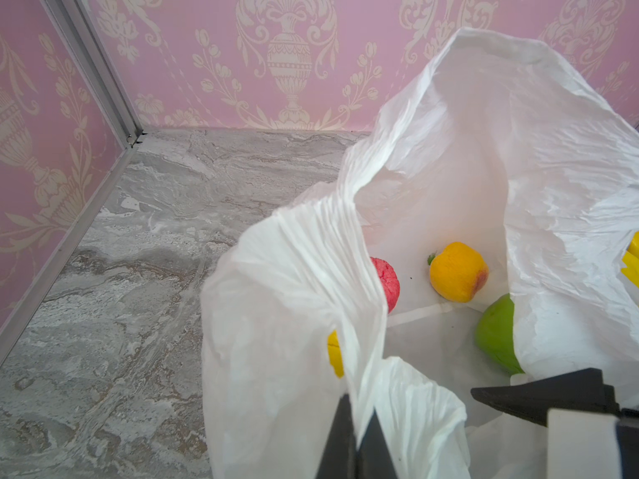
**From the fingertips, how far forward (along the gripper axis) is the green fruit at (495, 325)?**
That'd be 167 millimeters.

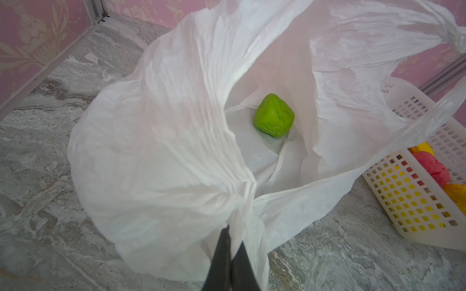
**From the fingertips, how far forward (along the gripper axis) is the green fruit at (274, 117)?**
That'd be 229 millimeters.

